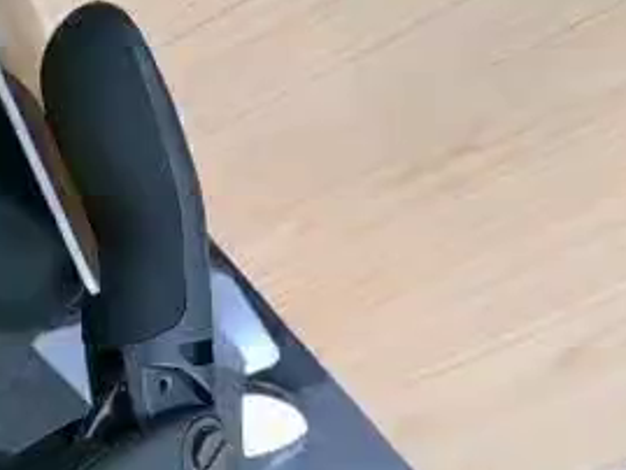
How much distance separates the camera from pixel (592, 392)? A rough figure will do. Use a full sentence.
Looking through the camera, pixel (592, 392) is about 51 cm away.

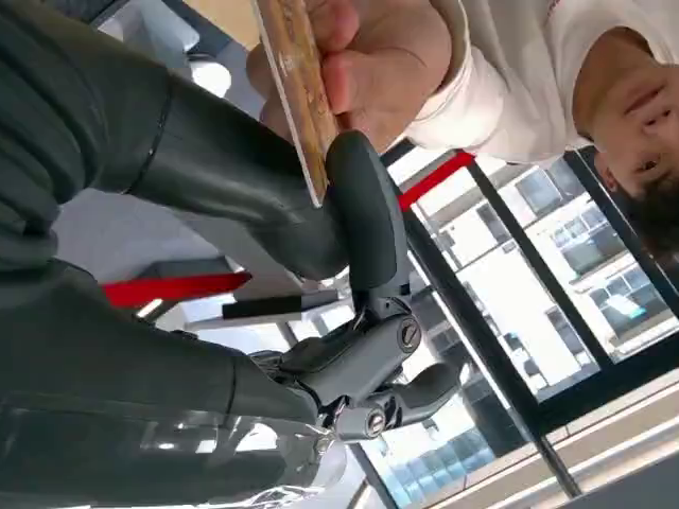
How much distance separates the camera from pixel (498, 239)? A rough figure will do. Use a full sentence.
Looking through the camera, pixel (498, 239) is about 322 cm away.

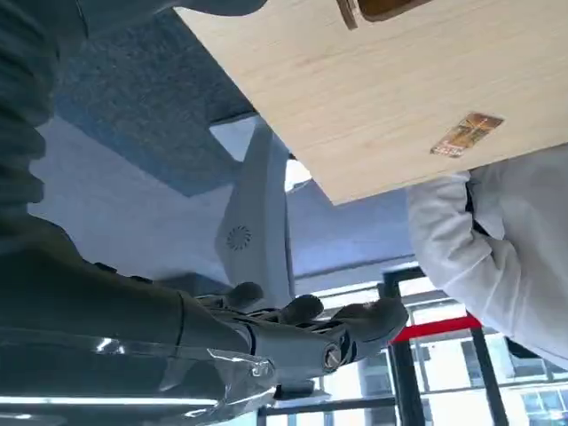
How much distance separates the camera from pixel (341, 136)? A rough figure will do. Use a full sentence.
Looking through the camera, pixel (341, 136) is about 47 cm away.

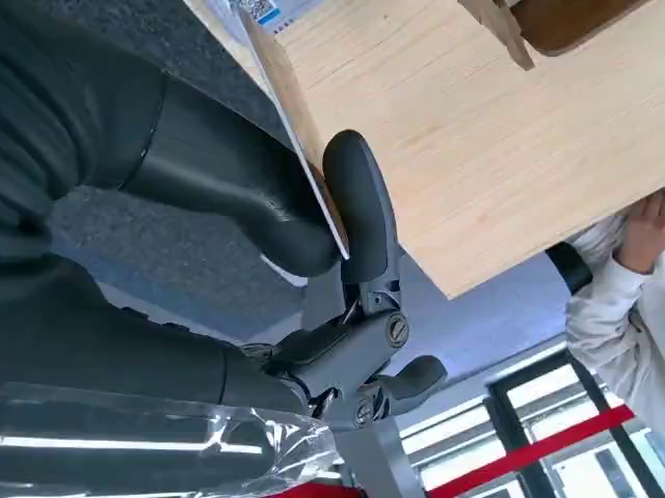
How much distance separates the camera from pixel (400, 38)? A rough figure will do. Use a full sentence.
Looking through the camera, pixel (400, 38) is about 31 cm away.

